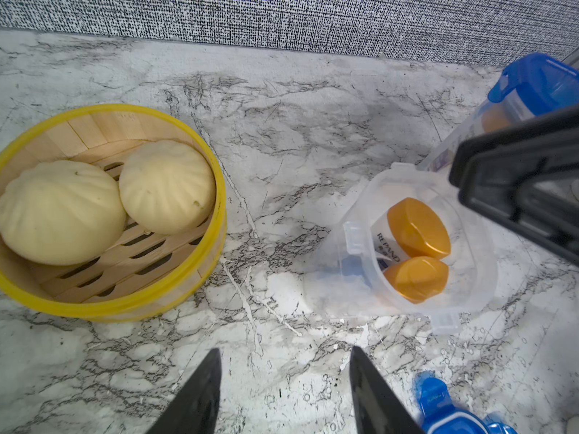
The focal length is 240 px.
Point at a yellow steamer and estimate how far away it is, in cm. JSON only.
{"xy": [98, 308], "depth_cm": 14.8}
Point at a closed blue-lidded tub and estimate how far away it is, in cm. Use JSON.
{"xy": [541, 85], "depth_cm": 19.0}
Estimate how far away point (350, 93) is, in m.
0.355
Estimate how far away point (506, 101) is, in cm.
20.2
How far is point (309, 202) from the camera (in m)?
0.274
